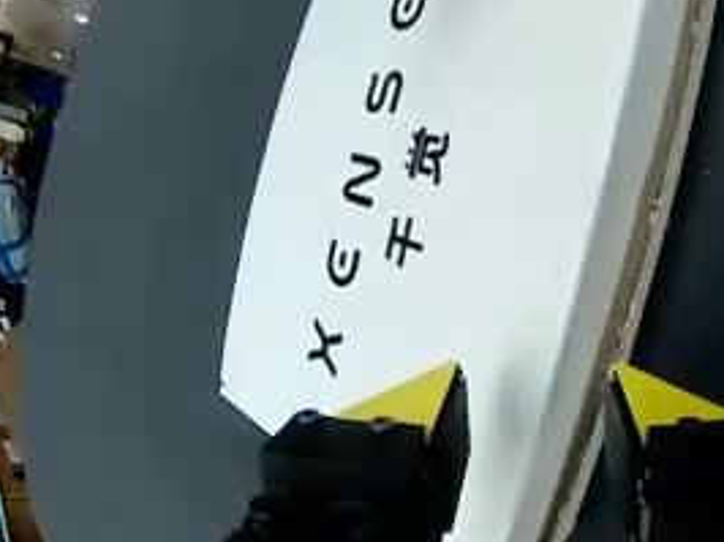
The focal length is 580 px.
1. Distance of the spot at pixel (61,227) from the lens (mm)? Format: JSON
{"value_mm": 491}
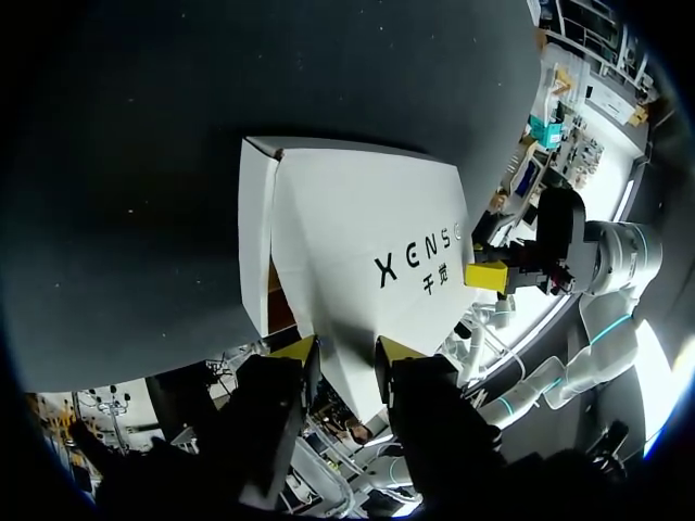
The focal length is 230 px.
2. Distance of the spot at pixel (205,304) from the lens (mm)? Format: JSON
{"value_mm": 158}
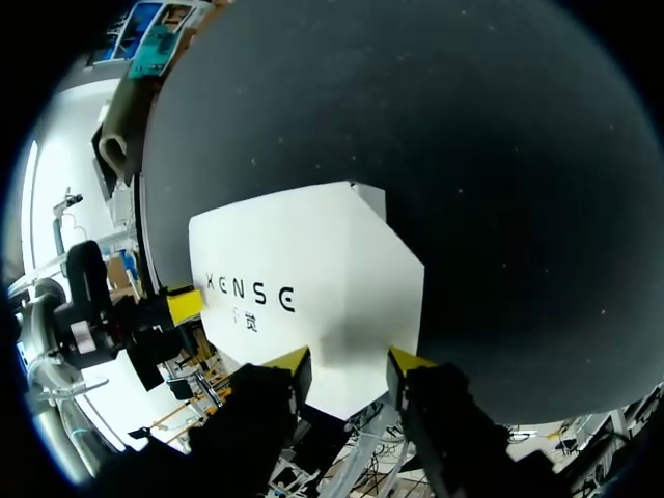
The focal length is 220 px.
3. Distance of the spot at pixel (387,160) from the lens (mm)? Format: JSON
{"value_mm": 123}
